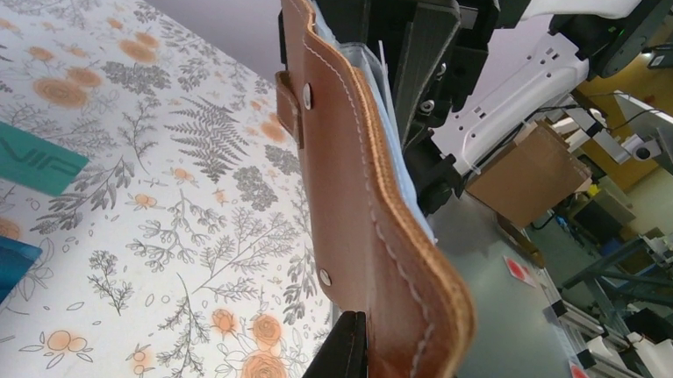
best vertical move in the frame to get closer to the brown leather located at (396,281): up
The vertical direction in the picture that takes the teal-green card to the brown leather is down.
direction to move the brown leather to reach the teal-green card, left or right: left
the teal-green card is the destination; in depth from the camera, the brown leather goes farther
